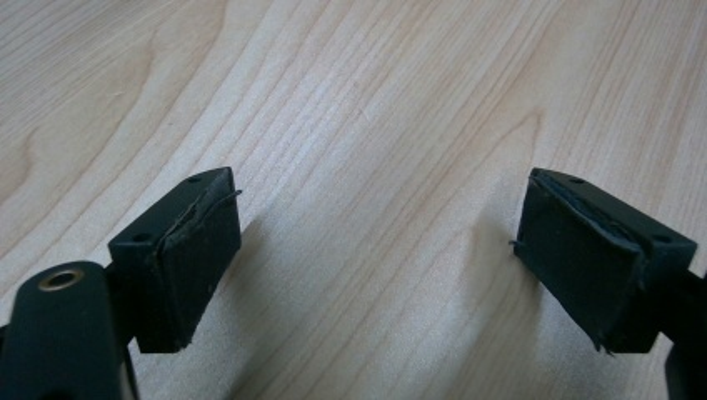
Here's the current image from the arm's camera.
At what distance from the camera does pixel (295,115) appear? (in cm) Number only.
11.9

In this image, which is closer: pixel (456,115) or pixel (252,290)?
pixel (252,290)

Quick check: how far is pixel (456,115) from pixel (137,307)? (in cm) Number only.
10.2

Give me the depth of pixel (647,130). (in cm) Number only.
11.7

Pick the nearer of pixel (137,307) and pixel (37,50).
pixel (137,307)

